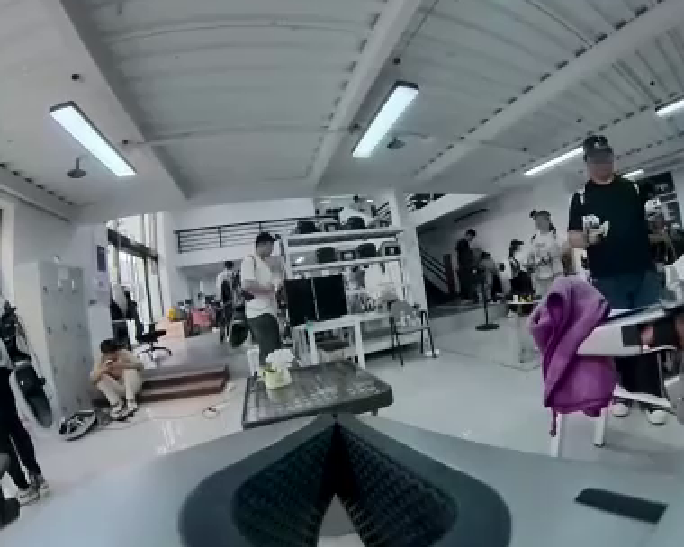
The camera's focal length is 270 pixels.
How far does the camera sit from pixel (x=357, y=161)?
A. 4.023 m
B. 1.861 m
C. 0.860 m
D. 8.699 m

A. 4.023 m

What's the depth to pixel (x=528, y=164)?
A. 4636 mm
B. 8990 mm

A. 4636 mm

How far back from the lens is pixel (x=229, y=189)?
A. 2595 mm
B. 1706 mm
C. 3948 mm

C. 3948 mm

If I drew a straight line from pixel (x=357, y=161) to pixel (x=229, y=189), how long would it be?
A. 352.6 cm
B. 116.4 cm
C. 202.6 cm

C. 202.6 cm

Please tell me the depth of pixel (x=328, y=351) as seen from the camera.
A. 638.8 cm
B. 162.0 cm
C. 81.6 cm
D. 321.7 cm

D. 321.7 cm

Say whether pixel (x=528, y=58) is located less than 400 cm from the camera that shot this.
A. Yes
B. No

A. Yes

